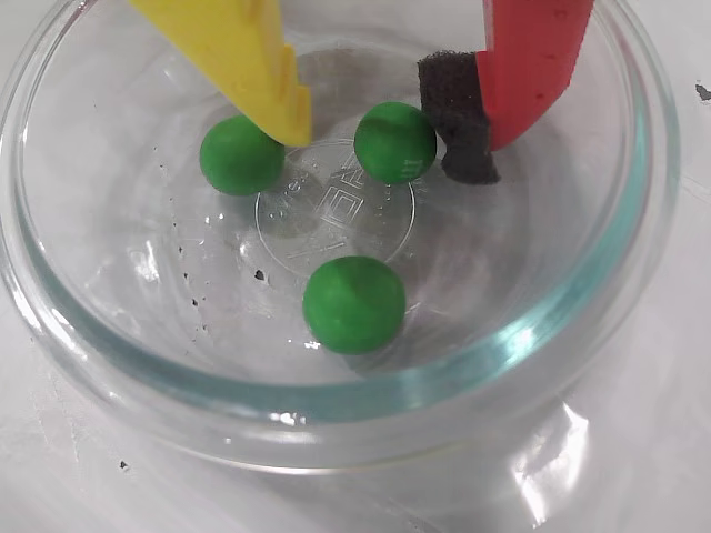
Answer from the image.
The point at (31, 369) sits four inches from the camera.
